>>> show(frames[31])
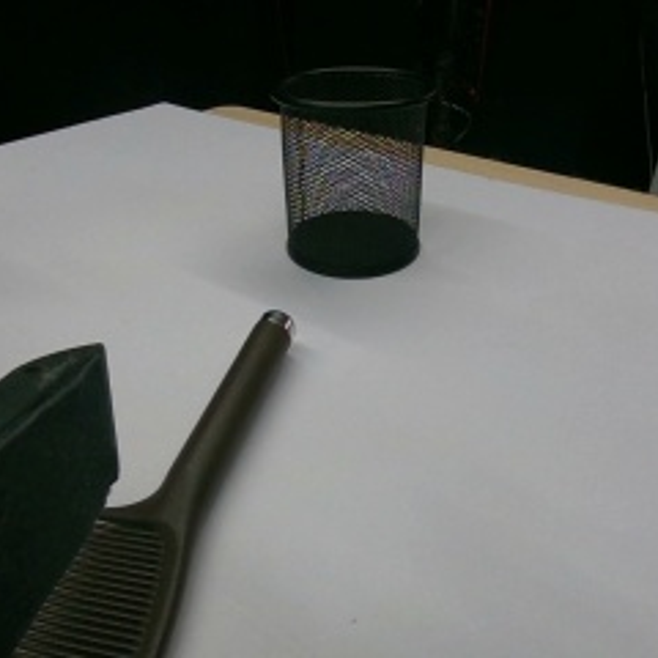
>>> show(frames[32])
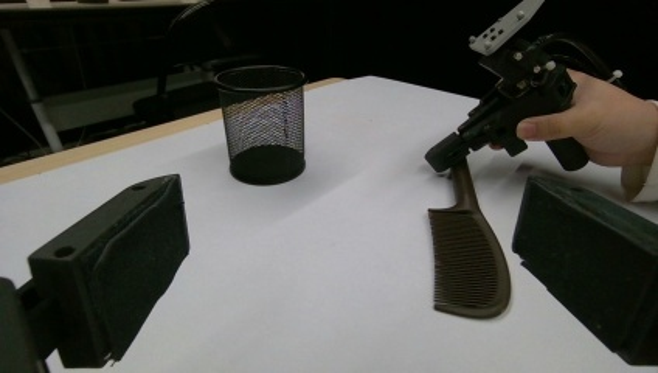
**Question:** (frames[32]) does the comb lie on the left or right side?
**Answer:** Right

